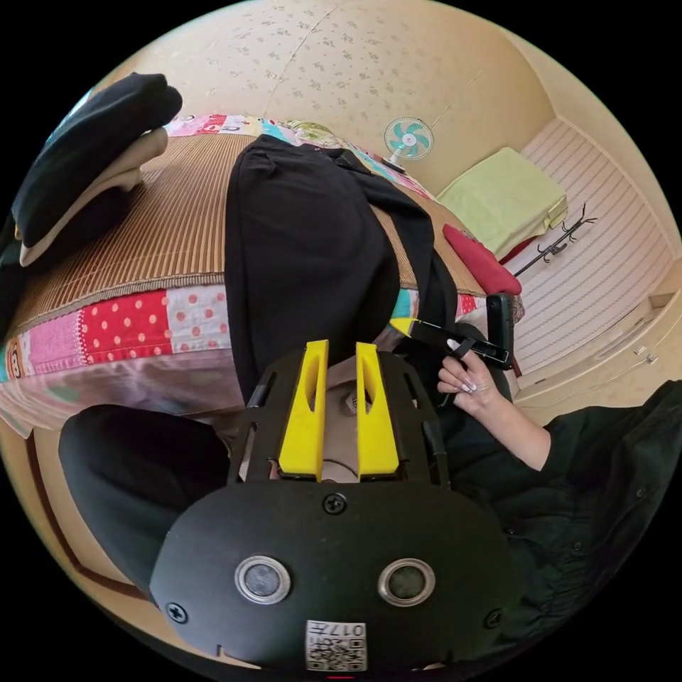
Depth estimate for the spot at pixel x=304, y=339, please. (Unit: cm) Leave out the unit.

22.6

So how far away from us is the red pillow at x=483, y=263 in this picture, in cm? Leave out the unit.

60.6

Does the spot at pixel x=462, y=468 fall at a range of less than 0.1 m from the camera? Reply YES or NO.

NO

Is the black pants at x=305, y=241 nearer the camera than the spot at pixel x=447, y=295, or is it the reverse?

black pants at x=305, y=241

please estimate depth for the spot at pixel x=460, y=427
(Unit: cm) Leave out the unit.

34.8

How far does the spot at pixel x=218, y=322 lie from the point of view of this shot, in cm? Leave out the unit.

19.8

